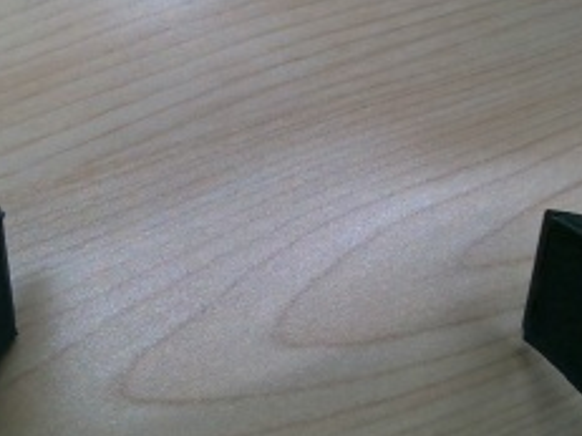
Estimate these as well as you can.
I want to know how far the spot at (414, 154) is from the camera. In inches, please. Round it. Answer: Approx. 5 in
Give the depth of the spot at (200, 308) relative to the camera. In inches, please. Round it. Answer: Approx. 4 in
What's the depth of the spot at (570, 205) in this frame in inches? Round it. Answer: Approx. 5 in
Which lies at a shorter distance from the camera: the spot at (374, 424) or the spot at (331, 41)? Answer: The spot at (374, 424)
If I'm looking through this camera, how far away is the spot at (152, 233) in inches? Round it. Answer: Approx. 4 in
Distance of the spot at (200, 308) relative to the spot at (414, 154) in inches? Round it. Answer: Approx. 2 in
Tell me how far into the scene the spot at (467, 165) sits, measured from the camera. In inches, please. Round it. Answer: Approx. 5 in
